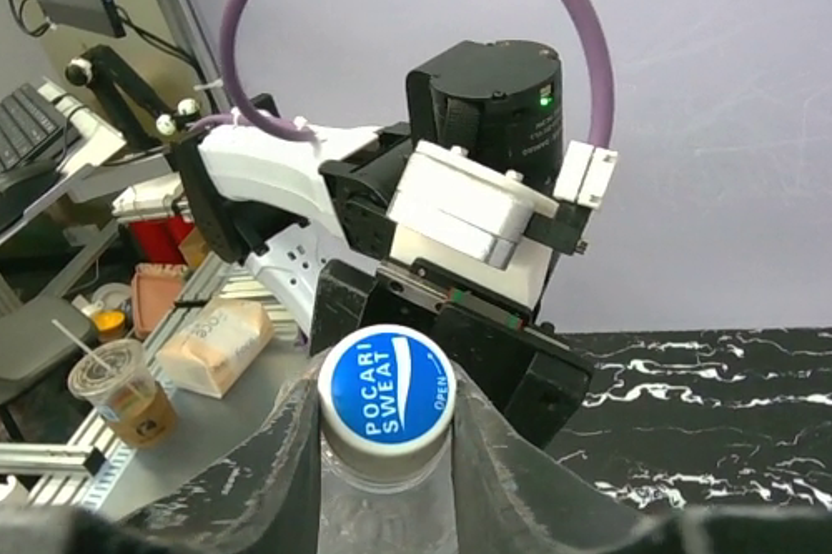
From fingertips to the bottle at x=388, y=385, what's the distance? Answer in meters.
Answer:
0.015
